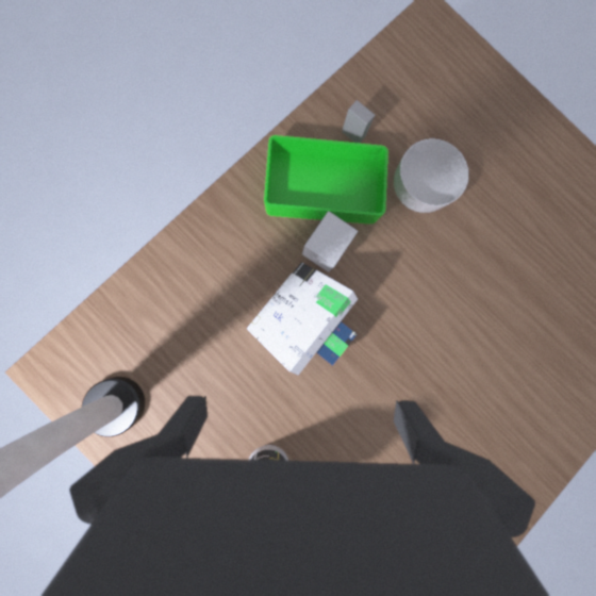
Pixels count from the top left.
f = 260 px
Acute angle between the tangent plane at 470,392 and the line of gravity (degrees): 90
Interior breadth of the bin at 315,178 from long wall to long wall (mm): 113
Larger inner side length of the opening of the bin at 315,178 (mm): 193
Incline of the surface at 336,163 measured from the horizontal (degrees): 2
